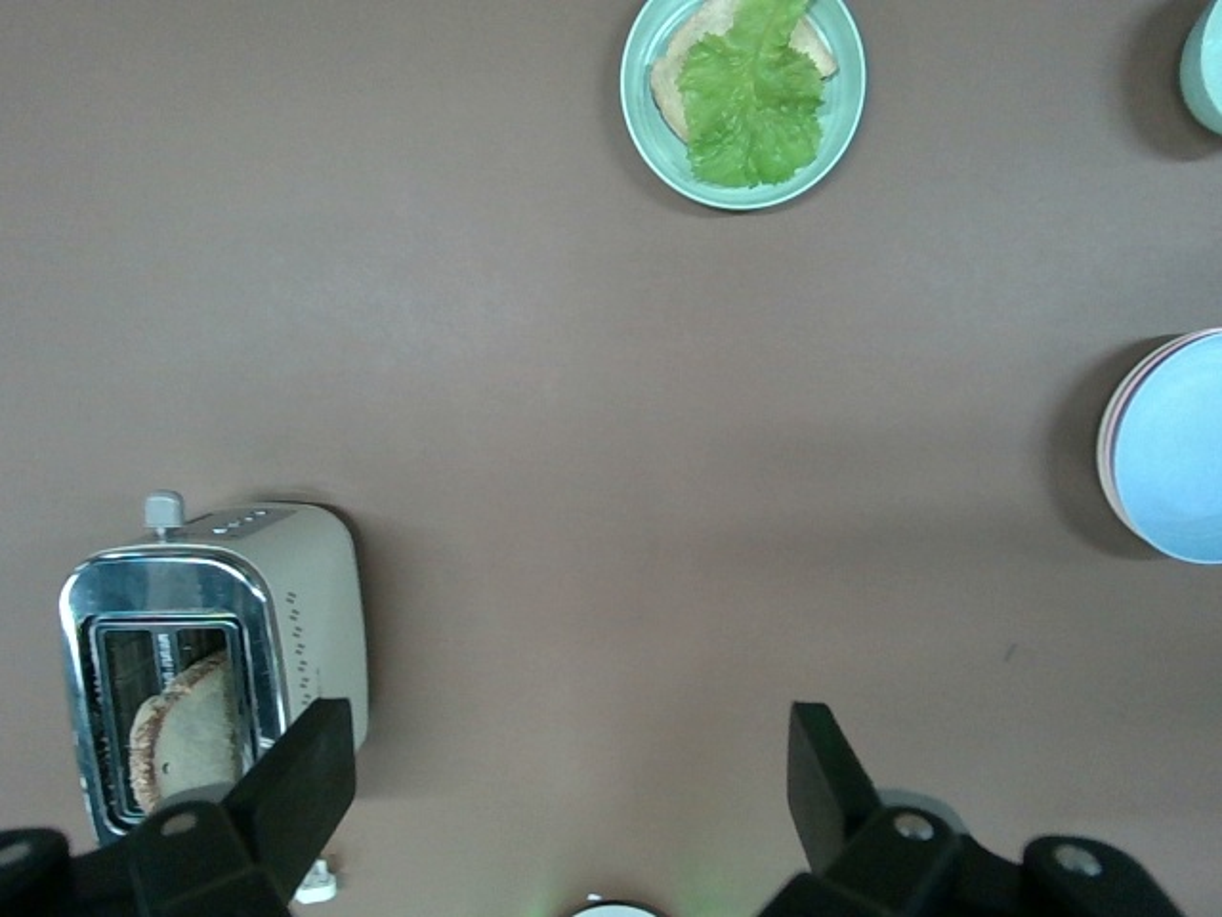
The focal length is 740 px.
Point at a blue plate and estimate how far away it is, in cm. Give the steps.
Location: (1169, 430)
Endpoints: (1167, 358), (1167, 553)
Size in pixels = 553 − 358 = 195 px
Real size ≈ 16.6 cm
Distance = focal length × real size ÷ size in pixels = 740 × 16.6 ÷ 195 = 63.0 cm
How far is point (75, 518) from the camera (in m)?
0.67
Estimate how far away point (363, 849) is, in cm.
71.9
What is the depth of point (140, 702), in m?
0.54
